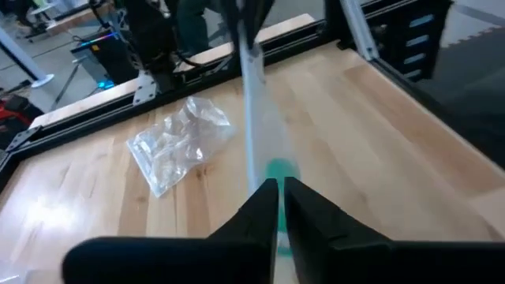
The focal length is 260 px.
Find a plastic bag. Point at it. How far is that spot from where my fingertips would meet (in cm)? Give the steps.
Where the fingertips would meet: pixel (277, 188), depth ≈ 11.0 cm
Plastic bag: pixel (176, 145), depth ≈ 43.2 cm
Forward = object depth - fingertip depth = 43.2 - 11.0 = 32.2 cm
Right of the fingertips ≈ -14.2 cm
Down from the fingertips ≈ -1.6 cm
Distance = sqrt(forward^2 + right^2 + down^2) = sqrt(32.2^2 + (-14.2)^2 + (-1.6)^2) = 35.2 cm
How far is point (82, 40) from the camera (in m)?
1.949
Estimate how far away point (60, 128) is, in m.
0.570
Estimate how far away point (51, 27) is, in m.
1.578
